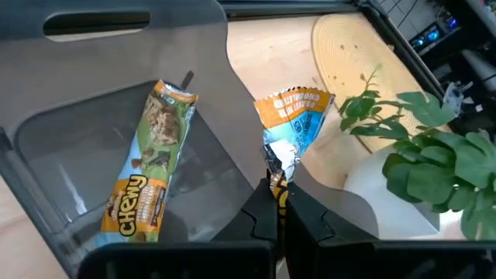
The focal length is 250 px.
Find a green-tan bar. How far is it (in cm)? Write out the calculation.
Pixel: (147, 172)
Opposite edges: (126, 160), (173, 174)
Apparent span = sqrt((173 - 126)**2 + (174 - 160)**2) = 49 px
Actual span ~ 3.1 cm
Distance from the camera = focal length * actual span / apparent span = 250 * 3.1 / 49 = 15.8 cm
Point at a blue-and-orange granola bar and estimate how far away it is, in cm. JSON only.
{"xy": [292, 122], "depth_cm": 10.0}
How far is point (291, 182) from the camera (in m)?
0.098
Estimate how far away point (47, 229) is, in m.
0.138
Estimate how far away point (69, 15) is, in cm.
18.3
